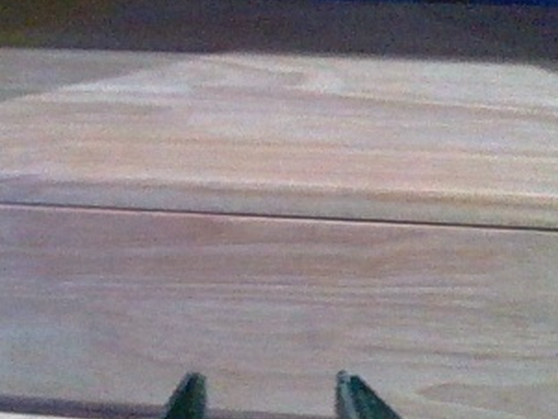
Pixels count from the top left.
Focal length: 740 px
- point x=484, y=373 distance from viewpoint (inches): 15
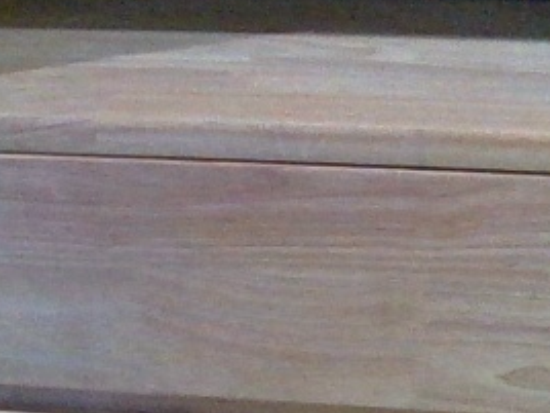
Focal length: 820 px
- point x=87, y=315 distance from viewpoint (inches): 16
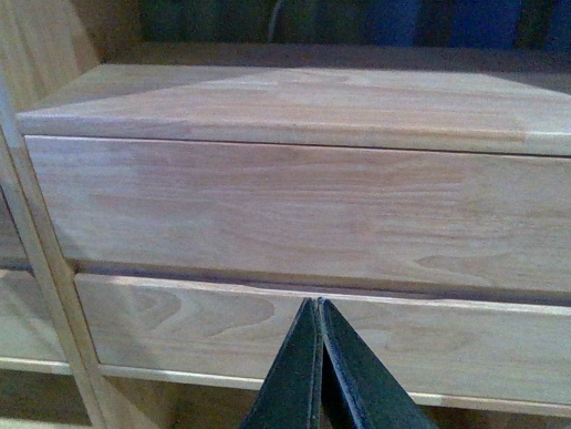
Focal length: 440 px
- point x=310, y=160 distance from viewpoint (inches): 14
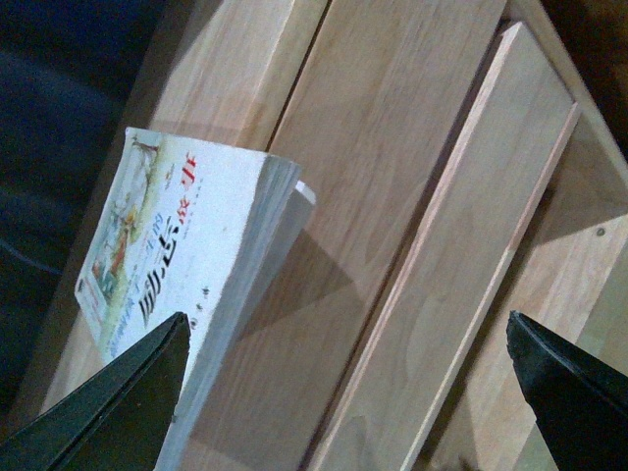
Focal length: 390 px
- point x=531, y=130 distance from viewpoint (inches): 14
